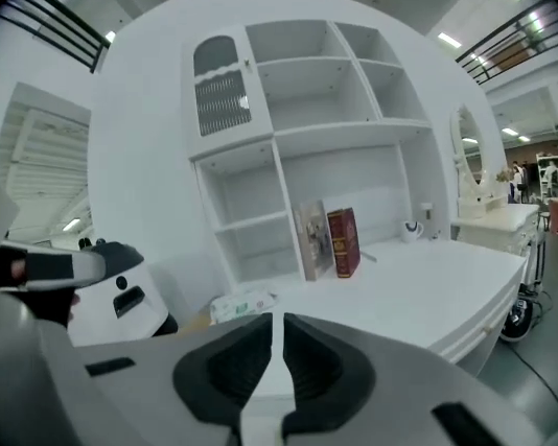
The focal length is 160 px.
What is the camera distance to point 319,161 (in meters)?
0.745

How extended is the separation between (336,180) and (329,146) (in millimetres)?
166

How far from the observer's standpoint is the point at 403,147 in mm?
697

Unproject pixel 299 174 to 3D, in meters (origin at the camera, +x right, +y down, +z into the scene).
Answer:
(0.099, -0.234, 0.752)

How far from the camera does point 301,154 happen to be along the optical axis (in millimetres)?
720

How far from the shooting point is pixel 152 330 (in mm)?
472

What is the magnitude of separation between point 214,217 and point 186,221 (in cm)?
35.4

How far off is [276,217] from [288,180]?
1.011 ft

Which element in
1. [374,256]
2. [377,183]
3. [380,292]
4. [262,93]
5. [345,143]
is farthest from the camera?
[377,183]

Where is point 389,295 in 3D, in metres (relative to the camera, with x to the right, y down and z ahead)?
(0.289, 0.183, 0.338)

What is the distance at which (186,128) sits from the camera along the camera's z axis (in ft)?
1.564

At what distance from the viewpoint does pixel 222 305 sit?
381 mm

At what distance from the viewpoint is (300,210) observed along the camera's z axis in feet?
1.678

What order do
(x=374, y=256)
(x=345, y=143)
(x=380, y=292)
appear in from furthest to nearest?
(x=345, y=143)
(x=374, y=256)
(x=380, y=292)

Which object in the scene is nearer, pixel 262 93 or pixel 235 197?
pixel 262 93

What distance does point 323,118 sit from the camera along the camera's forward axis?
0.721 m

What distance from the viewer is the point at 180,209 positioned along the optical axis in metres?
0.780

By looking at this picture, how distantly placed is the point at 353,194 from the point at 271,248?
19.51 inches

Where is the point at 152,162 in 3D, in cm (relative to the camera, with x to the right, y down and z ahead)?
(-74.3, -37.0, 75.9)

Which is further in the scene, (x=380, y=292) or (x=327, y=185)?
(x=327, y=185)

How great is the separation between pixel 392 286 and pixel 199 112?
0.839 metres

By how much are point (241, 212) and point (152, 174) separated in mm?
610

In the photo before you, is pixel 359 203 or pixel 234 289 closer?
pixel 234 289
